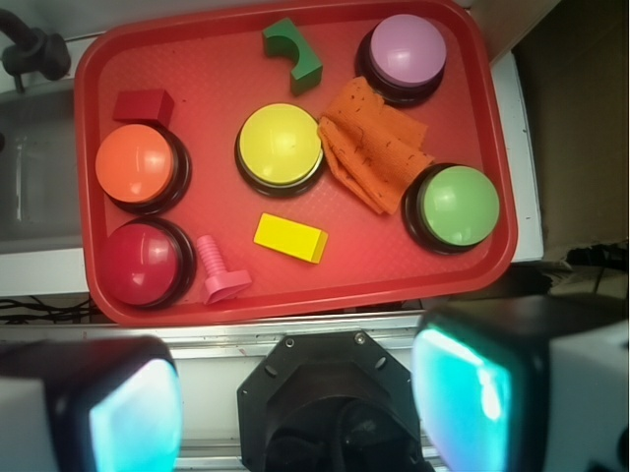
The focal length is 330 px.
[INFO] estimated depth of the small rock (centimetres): Small rock not found.
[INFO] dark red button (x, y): column 142, row 260
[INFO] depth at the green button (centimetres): 27.9
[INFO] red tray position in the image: column 90, row 177
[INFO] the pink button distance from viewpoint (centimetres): 28.0
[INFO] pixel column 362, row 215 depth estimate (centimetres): 30.8
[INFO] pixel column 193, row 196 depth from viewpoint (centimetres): 30.7
